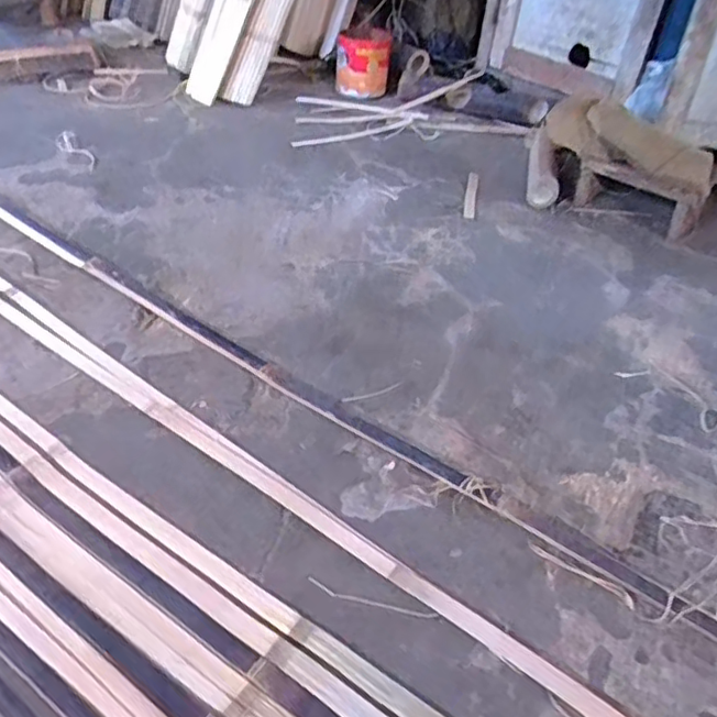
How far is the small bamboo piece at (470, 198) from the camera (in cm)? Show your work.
Opposite edges: (473, 172), (468, 220)
Physical span ≈ 10.8 cm
Span in pixels = √((473 - 468)² + (220 - 172)²) = 48 px
Focal length ≈ 650 px
Depth = focal length × physical span / span in pixels = 650 × 10.8 / 48 = 146.3 cm
